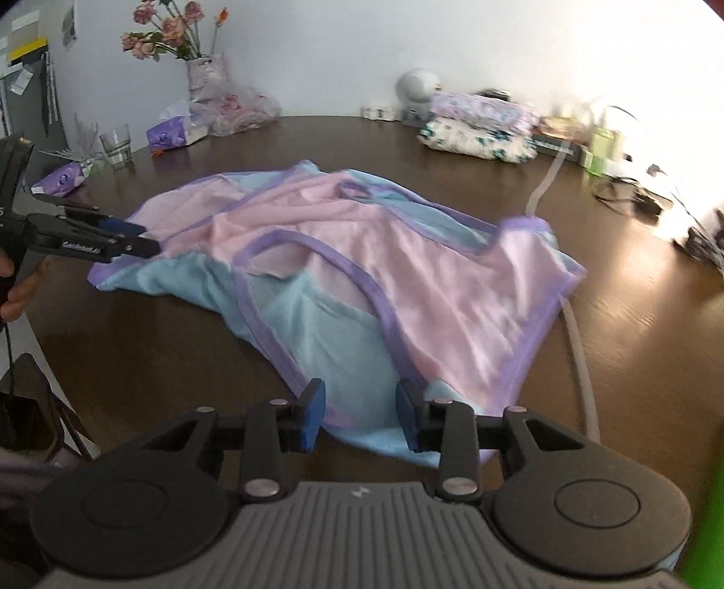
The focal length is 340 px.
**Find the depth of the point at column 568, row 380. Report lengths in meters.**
Roughly 0.171 m.

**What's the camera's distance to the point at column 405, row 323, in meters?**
Roughly 0.195 m.

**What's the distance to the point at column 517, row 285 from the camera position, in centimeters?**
Roughly 22.0 cm.

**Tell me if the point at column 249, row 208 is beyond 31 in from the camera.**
No.

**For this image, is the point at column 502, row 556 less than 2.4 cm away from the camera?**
No.

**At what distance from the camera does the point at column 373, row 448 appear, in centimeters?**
Roughly 15.1 cm.

